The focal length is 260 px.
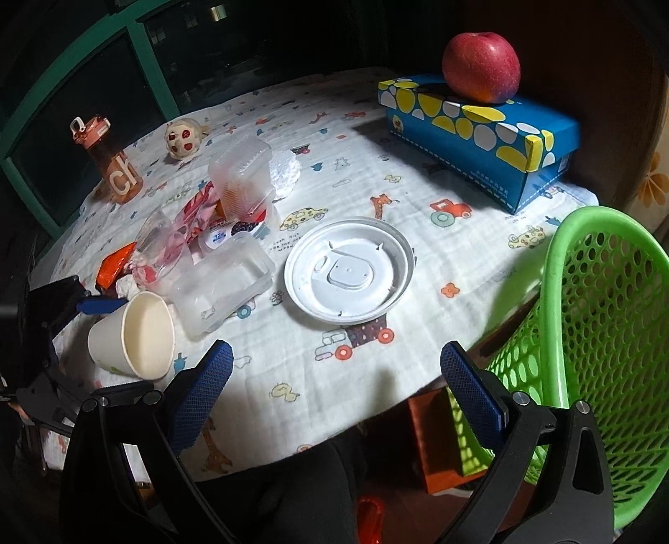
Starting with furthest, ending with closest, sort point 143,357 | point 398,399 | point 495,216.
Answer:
point 495,216
point 143,357
point 398,399

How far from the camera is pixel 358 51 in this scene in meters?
0.579

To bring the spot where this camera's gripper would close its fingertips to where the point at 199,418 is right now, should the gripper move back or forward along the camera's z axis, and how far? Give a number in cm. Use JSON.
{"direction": "back", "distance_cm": 5.7}

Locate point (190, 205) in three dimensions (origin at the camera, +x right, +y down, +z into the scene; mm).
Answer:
(-168, -75, 256)

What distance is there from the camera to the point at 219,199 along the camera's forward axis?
21.7 centimetres

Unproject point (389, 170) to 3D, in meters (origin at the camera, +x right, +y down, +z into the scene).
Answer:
(0.062, -0.116, 0.280)

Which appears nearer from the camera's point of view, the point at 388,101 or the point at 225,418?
the point at 225,418

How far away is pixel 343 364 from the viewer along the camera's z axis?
0.163 m

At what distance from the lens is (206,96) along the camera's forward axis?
1.721ft

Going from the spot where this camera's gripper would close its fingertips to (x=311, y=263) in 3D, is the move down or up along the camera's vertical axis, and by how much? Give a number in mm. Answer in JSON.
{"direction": "up", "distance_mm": 43}

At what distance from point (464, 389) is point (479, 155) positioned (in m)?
0.214

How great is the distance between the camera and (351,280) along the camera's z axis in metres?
0.200

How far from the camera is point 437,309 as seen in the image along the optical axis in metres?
0.170

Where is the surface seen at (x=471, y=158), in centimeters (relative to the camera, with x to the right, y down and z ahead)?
(13.6, -11.2, 21.6)

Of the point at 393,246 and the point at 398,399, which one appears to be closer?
the point at 398,399

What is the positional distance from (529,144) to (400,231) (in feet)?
0.458

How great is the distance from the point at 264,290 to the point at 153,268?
0.458 ft

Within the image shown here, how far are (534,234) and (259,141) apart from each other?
0.855 feet

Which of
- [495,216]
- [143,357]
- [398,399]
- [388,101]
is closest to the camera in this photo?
[398,399]

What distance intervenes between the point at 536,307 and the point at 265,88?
765 millimetres

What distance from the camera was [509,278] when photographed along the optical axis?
0.543 feet

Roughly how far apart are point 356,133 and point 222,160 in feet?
0.797

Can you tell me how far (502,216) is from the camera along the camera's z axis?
0.207 meters

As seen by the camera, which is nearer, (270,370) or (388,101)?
(270,370)

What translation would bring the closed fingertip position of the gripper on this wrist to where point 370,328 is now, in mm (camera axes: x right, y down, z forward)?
(22, 4, 45)

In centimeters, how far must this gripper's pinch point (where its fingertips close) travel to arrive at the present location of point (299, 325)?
6.3

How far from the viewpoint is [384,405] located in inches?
5.57
